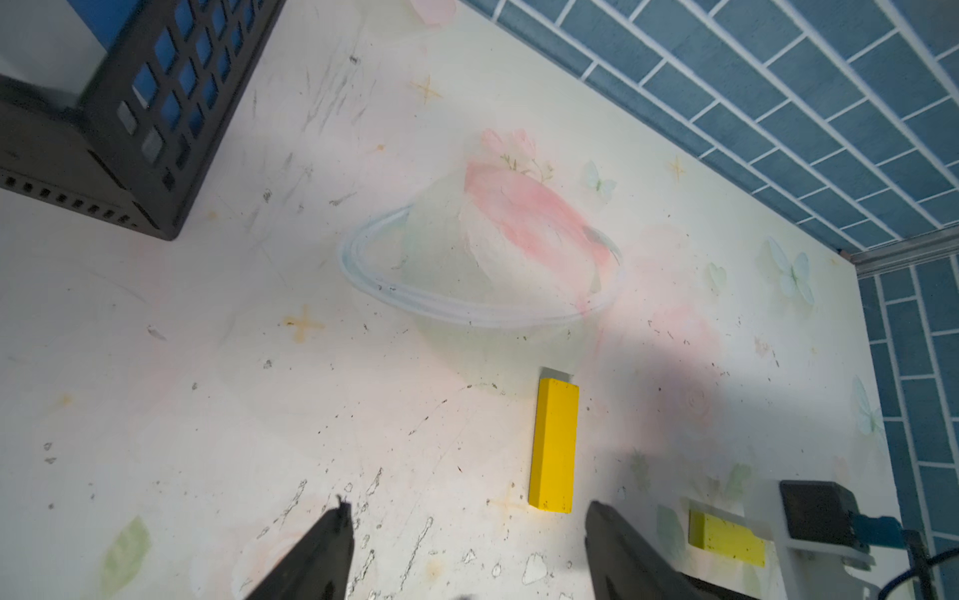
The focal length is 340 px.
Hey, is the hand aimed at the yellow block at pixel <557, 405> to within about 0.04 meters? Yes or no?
No
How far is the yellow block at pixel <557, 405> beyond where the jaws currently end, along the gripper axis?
0.144 meters
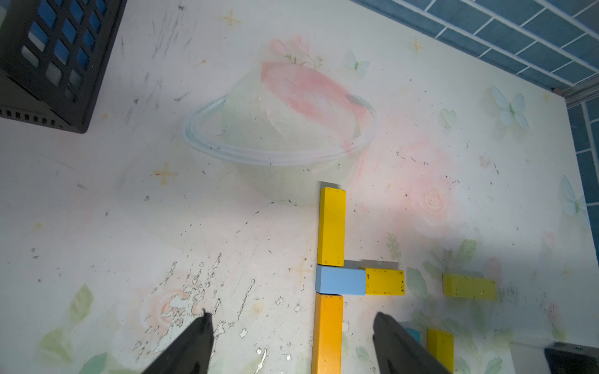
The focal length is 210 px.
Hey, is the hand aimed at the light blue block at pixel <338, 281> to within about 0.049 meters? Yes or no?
No
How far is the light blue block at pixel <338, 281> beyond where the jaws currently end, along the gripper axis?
0.117 meters
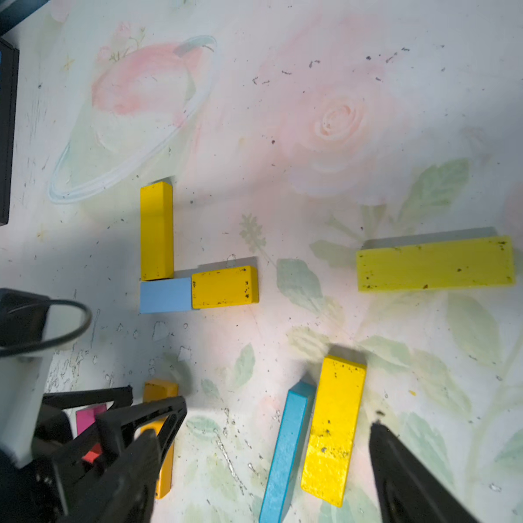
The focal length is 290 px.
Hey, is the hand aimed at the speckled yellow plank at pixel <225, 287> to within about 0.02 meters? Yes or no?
No
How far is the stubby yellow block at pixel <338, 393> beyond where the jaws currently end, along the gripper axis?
0.087 meters
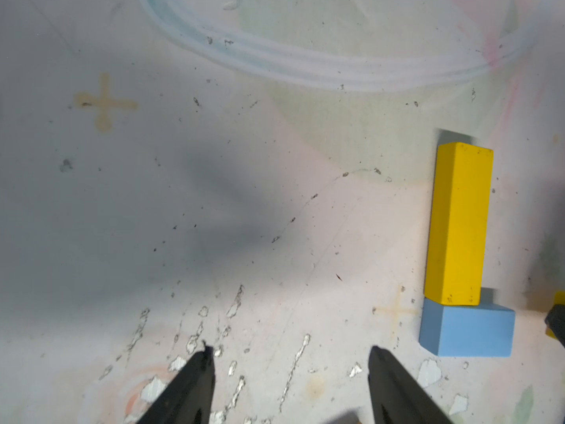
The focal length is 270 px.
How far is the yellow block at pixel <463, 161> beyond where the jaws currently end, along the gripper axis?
0.087 meters
